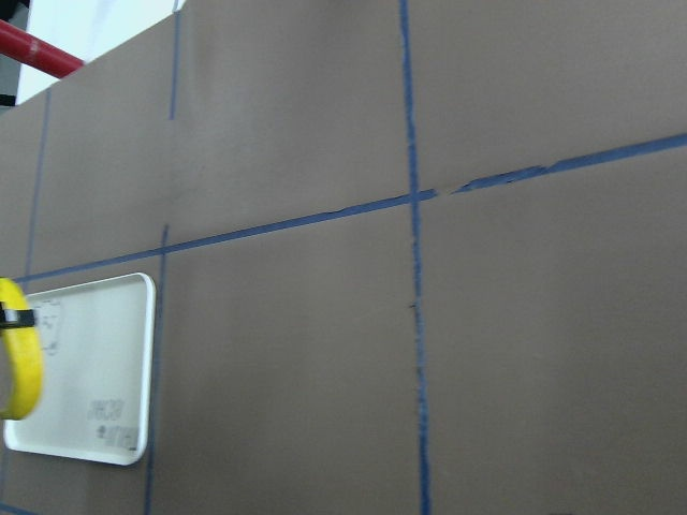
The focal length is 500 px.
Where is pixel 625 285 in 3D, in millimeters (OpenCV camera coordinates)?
(226, 24, 400)

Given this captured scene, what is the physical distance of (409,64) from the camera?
0.546 m

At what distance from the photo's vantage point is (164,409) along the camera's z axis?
2.200ft

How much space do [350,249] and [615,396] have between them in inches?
11.28

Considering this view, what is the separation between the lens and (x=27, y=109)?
3.487 feet

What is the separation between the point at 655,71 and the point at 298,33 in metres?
0.420

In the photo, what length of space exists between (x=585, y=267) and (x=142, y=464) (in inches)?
24.02

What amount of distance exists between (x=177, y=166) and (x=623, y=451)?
65.4 cm

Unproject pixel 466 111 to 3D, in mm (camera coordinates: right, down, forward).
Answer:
(123, -146, 501)

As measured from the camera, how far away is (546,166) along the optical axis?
44.9cm

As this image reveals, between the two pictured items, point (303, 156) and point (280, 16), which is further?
point (280, 16)

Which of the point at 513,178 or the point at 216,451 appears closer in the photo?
the point at 513,178

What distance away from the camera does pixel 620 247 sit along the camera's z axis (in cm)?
40.6

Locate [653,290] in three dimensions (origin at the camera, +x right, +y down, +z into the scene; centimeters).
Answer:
(24.2, 2.7, 38.9)

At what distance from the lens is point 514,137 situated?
469 millimetres

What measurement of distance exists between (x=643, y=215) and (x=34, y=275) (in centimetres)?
97.5

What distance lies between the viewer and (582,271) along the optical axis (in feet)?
1.374

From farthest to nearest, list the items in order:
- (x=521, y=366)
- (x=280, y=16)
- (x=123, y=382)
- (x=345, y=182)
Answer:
(x=123, y=382) > (x=280, y=16) > (x=345, y=182) > (x=521, y=366)

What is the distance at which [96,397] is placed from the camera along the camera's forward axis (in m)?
0.756

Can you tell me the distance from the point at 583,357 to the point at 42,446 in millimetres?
831

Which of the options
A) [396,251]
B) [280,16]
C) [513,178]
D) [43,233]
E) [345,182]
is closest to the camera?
[513,178]

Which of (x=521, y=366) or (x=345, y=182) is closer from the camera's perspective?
(x=521, y=366)

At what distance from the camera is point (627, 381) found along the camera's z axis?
389 millimetres
